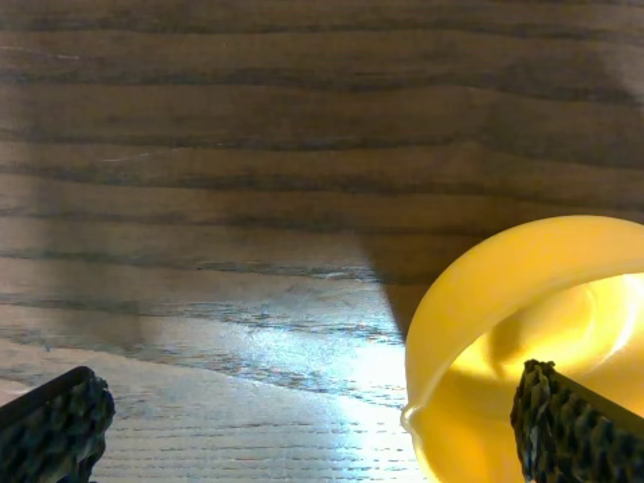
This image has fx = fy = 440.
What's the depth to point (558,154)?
9.5 cm.
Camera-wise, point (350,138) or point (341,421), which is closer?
Point (350,138).
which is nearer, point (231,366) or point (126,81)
Point (126,81).
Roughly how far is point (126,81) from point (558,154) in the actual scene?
9.3 cm.
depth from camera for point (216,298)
10.5 cm.
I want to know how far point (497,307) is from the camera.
7.8 cm.
